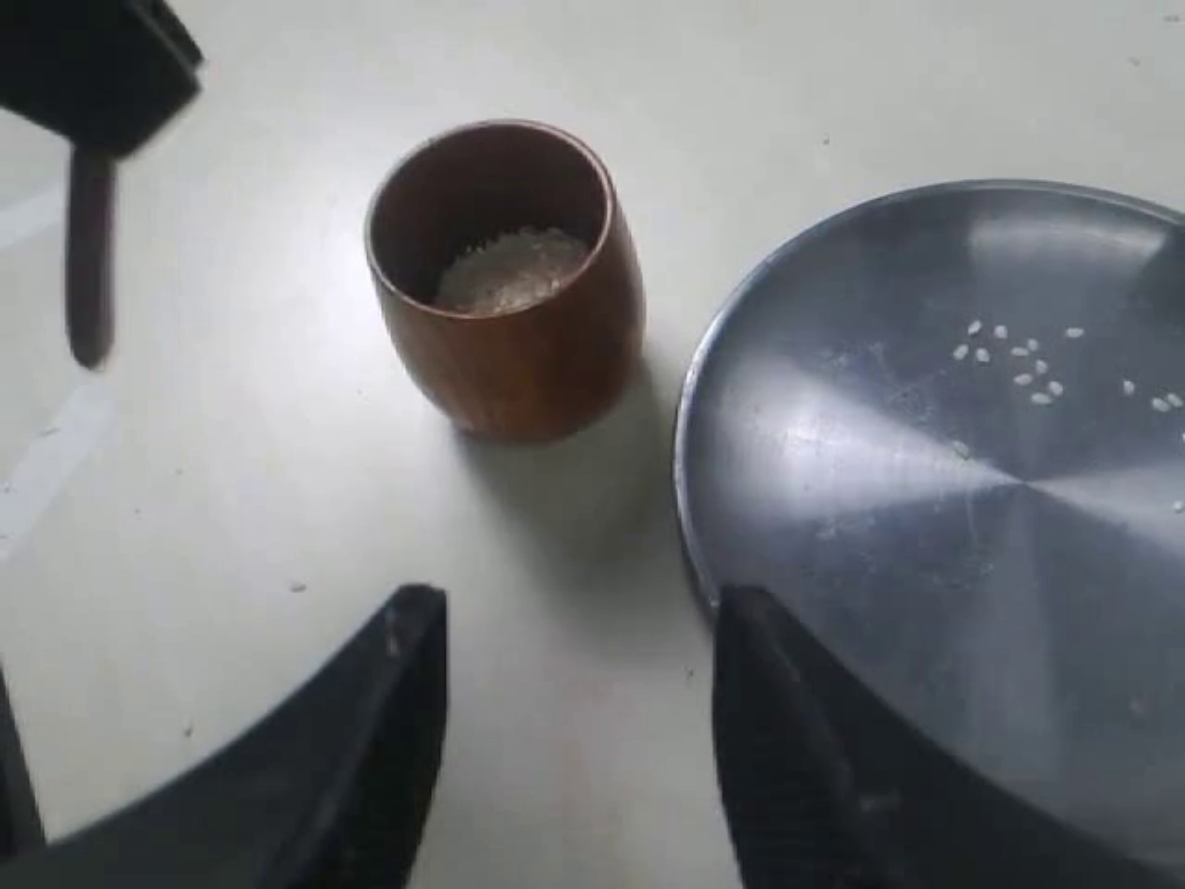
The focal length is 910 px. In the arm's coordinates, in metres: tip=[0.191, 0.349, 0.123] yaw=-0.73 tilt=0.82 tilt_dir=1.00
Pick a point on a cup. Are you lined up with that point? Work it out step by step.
Cup: pixel (504, 278)
Spot straight below the gripper: (660, 752)
Error right in the image: about -0.040 m
Error up in the image: about 0.129 m
Image right, in the arm's axes = (cos(yaw), sin(yaw)) = (cos(-0.73), sin(-0.73)) = (0.745, -0.667)
Image up, in the arm's axes = (-sin(yaw), cos(yaw)) = (0.667, 0.745)
Move = error right * image right + error up * image up = -0.040 * (0.745, -0.667) + 0.129 * (0.667, 0.745) = (0.056, 0.123) m
New position = tip + move = (0.191, 0.349) + (0.056, 0.123) = (0.247, 0.472) m
Distance to move = sqrt(0.056^2 + 0.123^2) = 0.135 m
Lined up (within 0.02 m)? 0.135 >= 0.02, so no
